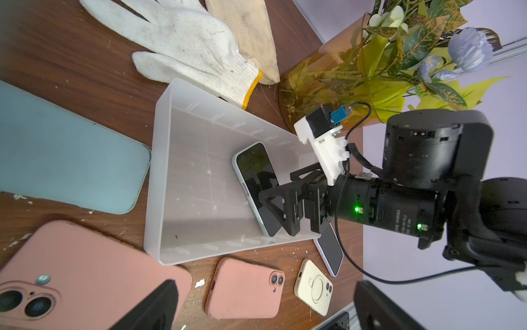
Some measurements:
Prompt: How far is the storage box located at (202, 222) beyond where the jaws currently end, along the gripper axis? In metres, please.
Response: approximately 0.138 m

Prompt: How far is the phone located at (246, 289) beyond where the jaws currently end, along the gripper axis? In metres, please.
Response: approximately 0.121 m

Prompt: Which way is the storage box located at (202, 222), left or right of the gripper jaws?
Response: left

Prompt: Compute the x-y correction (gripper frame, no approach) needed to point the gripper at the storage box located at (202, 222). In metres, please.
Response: left 0.085 m and down 0.083 m

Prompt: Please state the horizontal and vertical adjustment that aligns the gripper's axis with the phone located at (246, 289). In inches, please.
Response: left 1.1 in and down 7.6 in

